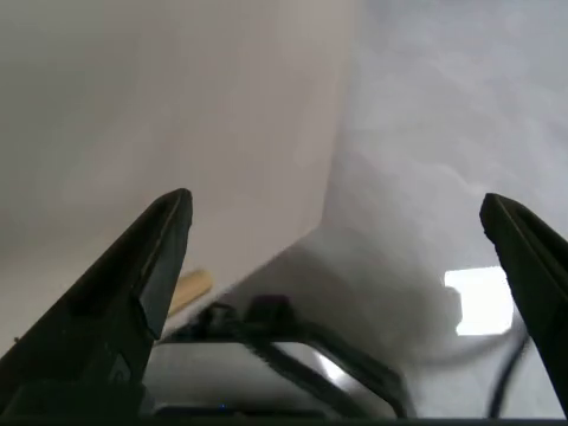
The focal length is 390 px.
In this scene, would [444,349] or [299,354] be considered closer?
[299,354]

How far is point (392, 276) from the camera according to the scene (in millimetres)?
697

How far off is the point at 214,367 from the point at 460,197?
0.476 m

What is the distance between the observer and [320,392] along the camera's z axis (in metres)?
0.490

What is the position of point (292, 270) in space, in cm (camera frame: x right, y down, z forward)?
(1.8, 11.1, 74.9)

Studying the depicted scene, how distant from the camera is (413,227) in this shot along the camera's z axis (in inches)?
26.57

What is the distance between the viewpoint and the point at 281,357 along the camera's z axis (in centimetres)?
50.5

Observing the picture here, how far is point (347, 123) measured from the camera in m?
0.678

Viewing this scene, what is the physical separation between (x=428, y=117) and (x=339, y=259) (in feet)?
0.981

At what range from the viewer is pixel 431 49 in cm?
61.9

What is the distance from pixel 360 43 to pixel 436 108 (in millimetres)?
170

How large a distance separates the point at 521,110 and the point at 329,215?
14.43 inches

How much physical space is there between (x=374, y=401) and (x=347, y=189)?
353 millimetres

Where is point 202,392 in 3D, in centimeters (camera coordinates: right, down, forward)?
(-11.1, 24.6, 53.8)

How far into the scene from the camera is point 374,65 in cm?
64.6

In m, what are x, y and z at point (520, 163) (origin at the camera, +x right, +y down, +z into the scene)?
(0.390, -0.081, 0.609)

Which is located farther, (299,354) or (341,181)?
(341,181)

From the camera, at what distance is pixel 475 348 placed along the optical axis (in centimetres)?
67.7

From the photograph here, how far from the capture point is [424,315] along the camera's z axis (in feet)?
2.276

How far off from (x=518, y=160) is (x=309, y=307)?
1.503ft

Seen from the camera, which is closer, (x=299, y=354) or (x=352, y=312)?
(x=299, y=354)
